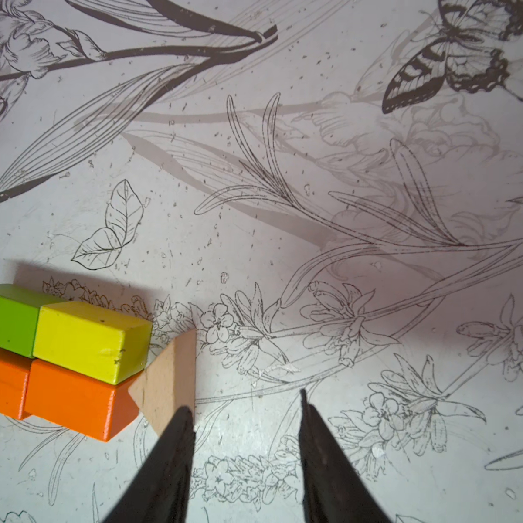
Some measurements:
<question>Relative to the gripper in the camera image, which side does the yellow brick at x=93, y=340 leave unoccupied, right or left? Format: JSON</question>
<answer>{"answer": "right"}</answer>
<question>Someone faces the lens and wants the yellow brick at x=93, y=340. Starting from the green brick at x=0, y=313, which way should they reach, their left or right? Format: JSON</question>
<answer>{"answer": "left"}</answer>
